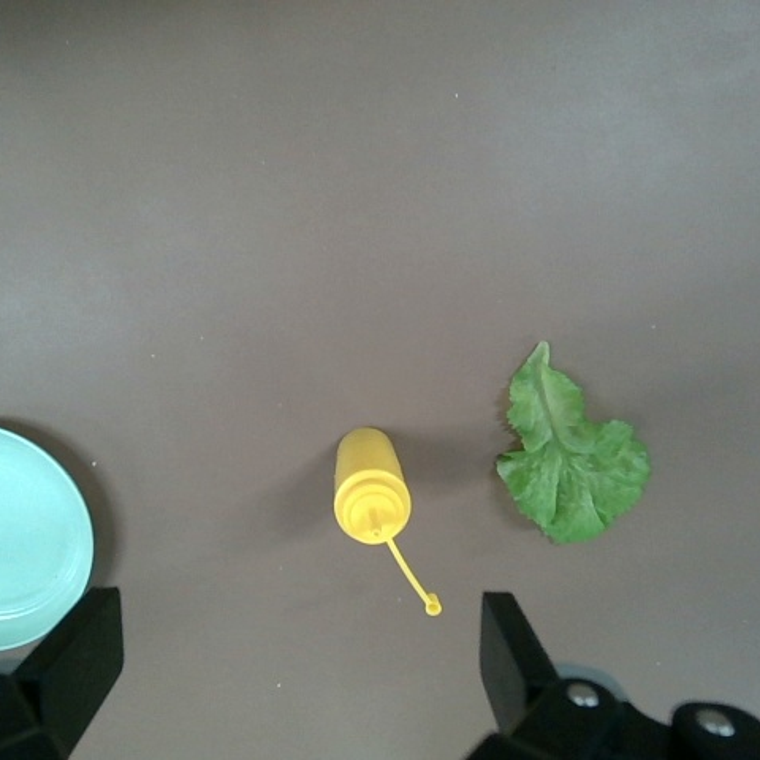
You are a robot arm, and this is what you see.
[request] Seen from the camera, would moving rightward make the gripper's sideways miss of the green lettuce leaf worse?
[reply] No.
[request] Is it untrue that the yellow squeeze bottle at x=372, y=497 is not right of the green lettuce leaf?
[reply] No.
